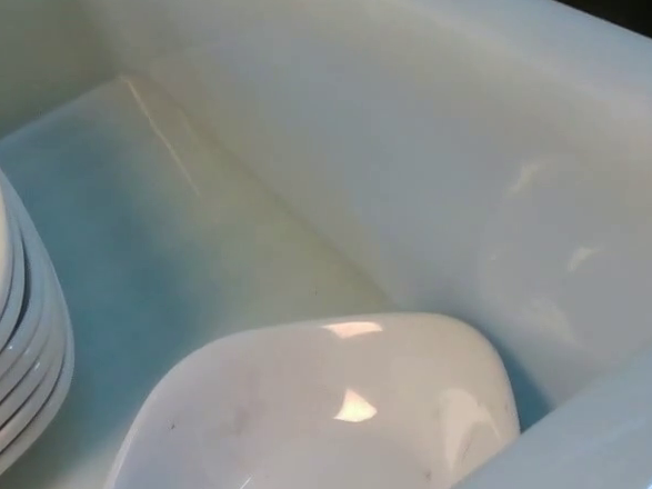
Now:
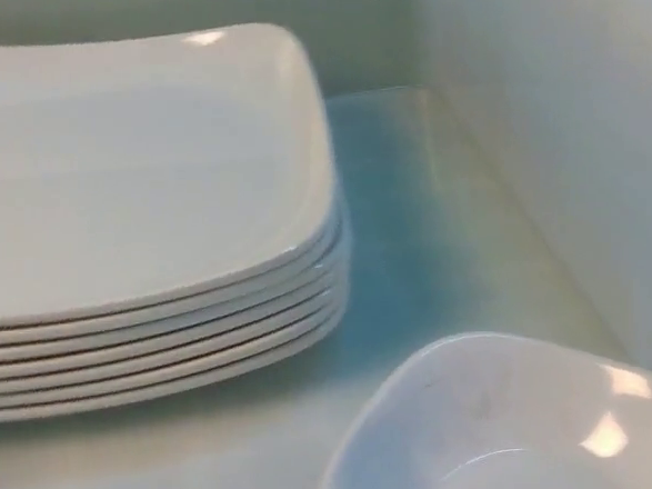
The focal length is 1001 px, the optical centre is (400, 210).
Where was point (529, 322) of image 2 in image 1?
[283, 295]
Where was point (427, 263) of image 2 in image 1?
[169, 270]
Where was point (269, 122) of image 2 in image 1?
out of view
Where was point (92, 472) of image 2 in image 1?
out of view
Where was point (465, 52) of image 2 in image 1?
[145, 26]
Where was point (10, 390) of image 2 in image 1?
out of view
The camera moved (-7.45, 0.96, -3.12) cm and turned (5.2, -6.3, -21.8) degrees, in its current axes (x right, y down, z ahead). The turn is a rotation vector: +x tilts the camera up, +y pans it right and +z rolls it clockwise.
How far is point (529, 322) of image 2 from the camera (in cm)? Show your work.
Match in image 1: (283, 295)
Lens distortion: small
With the camera's turn undone = (283, 295) rotated by (-5.2, 6.3, 21.8) degrees = (350, 355)
Disparity in x = 350 - 529 = -179 px
Pixels from centre = 350 - 400 = -50 px
Depth = (focal length * move right - pixels from centre * move ahead) / disparity = (1001 * (-7.45) - (-50) * (-3.12)) / (-179) = (-7457.45 - 156) / (-179) = -7613.45 / (-179) = 42.5 cm
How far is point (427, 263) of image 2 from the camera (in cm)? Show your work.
Match in image 1: (169, 270)
Lens distortion: small
With the camera's turn undone = (169, 270) rotated by (-5.2, 6.3, 21.8) degrees = (256, 289)
Disparity in x = 256 - 427 = -171 px
Pixels from centre = 256 - 400 = -144 px
Depth = (focal length * move right - pixels from centre * move ahead) / disparity = (1001 * (-7.45) - (-144) * (-3.12)) / (-171) = (-7457.45 - 449.28) / (-171) = -7906.73 / (-171) = 46.2 cm
